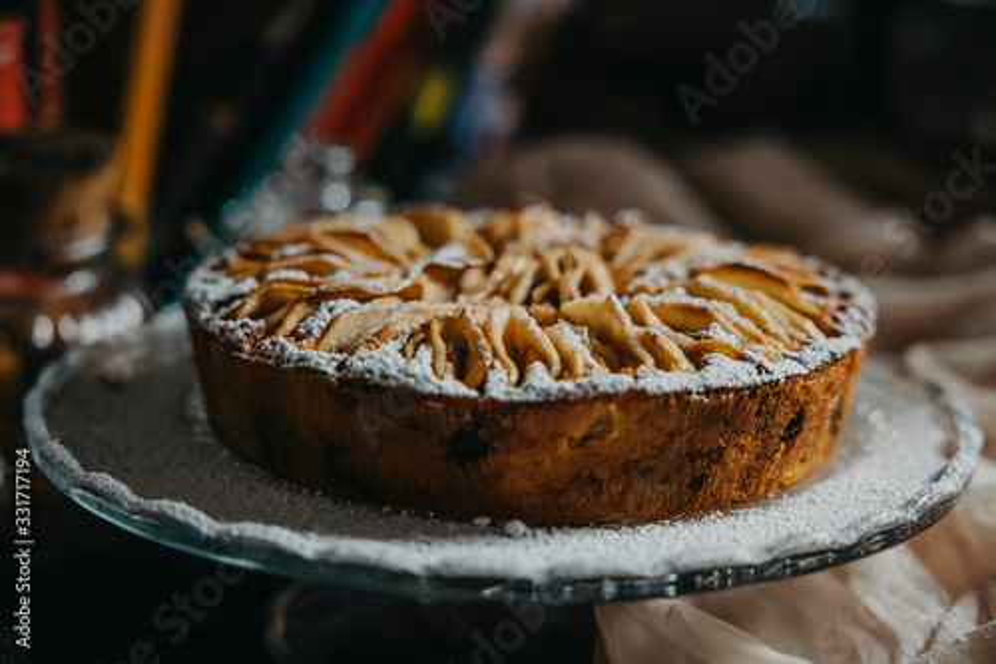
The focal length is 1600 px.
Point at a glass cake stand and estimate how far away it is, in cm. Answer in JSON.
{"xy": [385, 549], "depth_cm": 48.6}
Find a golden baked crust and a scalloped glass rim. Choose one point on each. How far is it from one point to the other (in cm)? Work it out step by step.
Golden baked crust: at (526, 363), depth ≈ 53.6 cm
Scalloped glass rim: at (489, 589), depth ≈ 47.6 cm
Difference across the image ≈ 6.7 cm
Depth difference = 53.6 − 47.6 = 6.0 cm
Distance = √(difference across the image² + depth difference²) = √(6.7² + 6.0²) = 9.0 cm
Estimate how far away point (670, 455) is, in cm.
53.1
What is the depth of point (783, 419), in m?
0.549
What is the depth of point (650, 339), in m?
0.544
